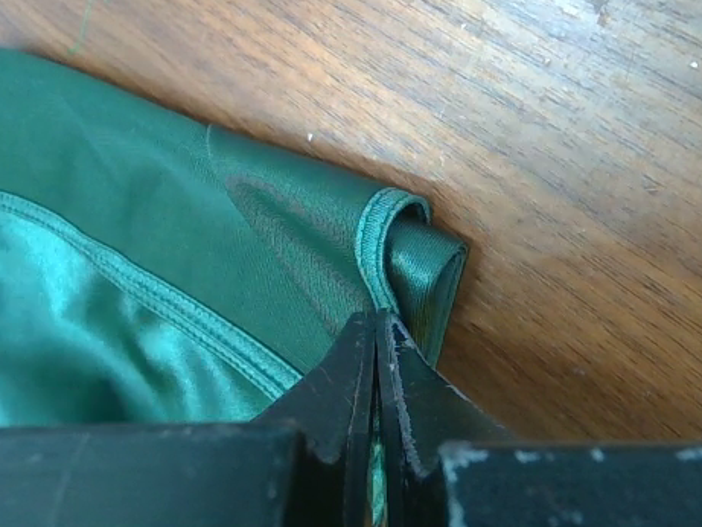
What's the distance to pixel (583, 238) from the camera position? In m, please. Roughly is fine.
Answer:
0.12 m
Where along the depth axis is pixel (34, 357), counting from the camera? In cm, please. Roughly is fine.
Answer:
28 cm
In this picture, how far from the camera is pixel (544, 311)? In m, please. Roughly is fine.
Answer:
0.13 m
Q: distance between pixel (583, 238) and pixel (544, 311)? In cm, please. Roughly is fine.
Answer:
2 cm
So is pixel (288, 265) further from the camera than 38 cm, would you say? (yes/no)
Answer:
no
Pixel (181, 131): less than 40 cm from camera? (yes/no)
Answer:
yes
